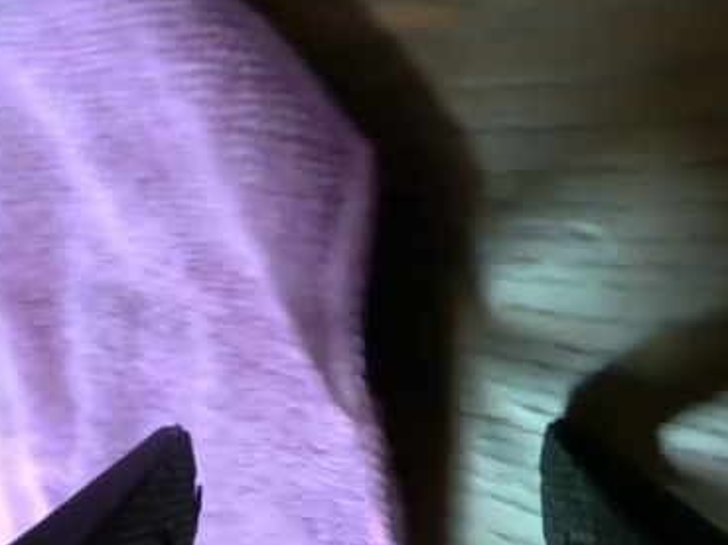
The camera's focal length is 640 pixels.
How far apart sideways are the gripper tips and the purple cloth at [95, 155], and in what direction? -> left 59 millimeters
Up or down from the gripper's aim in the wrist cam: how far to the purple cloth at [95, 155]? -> up 29 millimeters
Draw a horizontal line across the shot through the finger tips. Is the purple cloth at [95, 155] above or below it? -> above
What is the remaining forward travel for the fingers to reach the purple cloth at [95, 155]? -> 65 millimeters
